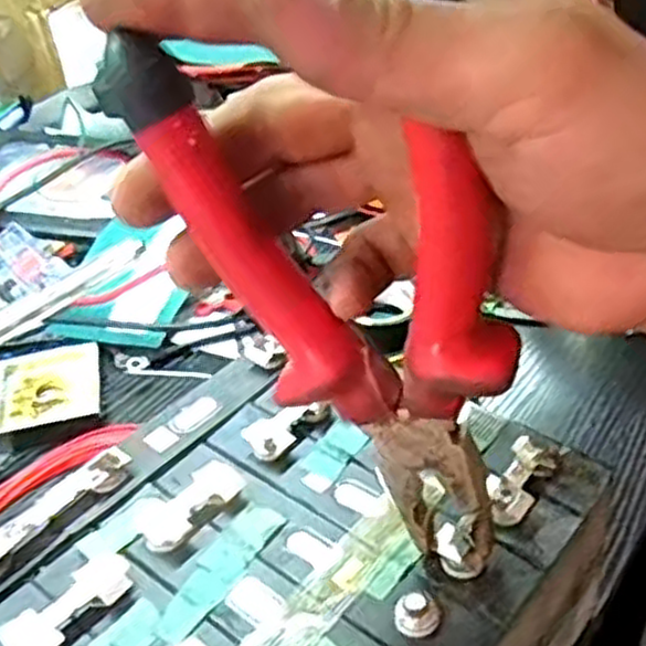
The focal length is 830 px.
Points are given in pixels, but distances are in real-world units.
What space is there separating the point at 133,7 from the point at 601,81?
0.121 meters

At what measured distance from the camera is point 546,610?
1.016 ft

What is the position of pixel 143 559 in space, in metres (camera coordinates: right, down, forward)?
(-0.066, 0.087, 0.310)

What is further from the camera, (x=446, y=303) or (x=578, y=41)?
(x=446, y=303)

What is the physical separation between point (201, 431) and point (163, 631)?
96mm

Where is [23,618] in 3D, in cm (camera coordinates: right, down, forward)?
(-10.2, 10.1, 28.9)

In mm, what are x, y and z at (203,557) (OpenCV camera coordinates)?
(-44, 86, 309)

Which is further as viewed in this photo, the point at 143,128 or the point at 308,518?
the point at 308,518

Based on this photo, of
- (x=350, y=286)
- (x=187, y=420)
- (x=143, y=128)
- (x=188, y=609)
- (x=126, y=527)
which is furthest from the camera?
(x=187, y=420)

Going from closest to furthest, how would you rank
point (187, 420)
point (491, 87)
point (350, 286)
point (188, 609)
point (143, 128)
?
point (491, 87) < point (143, 128) < point (350, 286) < point (188, 609) < point (187, 420)

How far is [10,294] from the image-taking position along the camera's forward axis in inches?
23.01

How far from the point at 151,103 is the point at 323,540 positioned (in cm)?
16.9

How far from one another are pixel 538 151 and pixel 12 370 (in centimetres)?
45.3

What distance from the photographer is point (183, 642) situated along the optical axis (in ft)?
0.927

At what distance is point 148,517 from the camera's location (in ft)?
1.060

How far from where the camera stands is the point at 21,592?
305mm

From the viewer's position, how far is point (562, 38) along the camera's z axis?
0.543ft

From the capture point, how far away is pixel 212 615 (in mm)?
289

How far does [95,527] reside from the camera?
325 millimetres

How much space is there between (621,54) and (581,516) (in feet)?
0.611

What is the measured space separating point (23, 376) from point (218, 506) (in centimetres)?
26.6

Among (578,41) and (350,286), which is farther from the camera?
(350,286)

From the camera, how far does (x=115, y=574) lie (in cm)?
29.9
